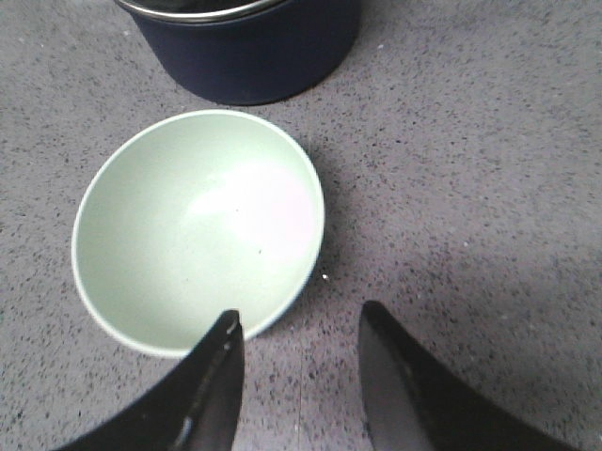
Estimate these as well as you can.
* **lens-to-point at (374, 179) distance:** 30 centimetres.
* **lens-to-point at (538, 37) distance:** 32 centimetres.
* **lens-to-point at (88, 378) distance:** 28 centimetres.
